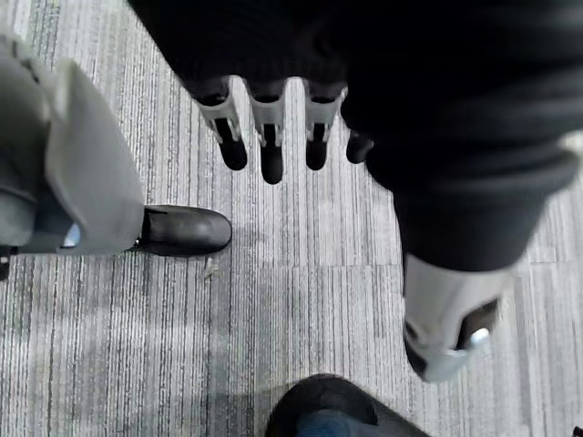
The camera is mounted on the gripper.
Q: how far away is the spot at pixel 73,199 from the spot at pixel 272,137
Measure in mm. A rough figure will do.
A: approx. 92 millimetres
Q: how far away is the spot at pixel 388,216 from the spot at pixel 464,109
Measure in mm. A rough figure will do.
A: approx. 479 millimetres
Q: how far away is the spot at pixel 359,174 from the spot at pixel 516,375
Measure in mm. A rough figure will do.
A: approx. 501 millimetres
